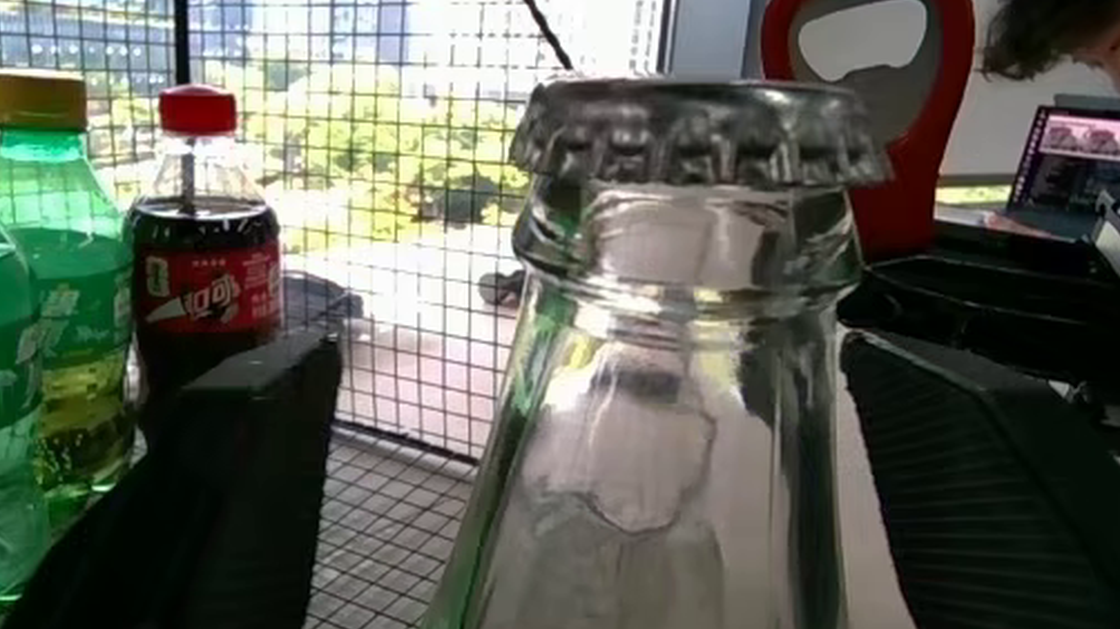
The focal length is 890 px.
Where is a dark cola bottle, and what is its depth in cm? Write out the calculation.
Position in the image: (206, 224)
Endpoints: (134, 245), (278, 236)
Span in pixels = √((278 − 134)² + (245 − 236)²) = 144 px
Physical span ≈ 5.4 cm
Depth = focal length × physical span ÷ span in pixels = 890 × 5.4 ÷ 144 = 33.4 cm
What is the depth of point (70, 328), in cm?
29.9
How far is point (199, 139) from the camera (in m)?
0.336
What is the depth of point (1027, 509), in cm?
6.7
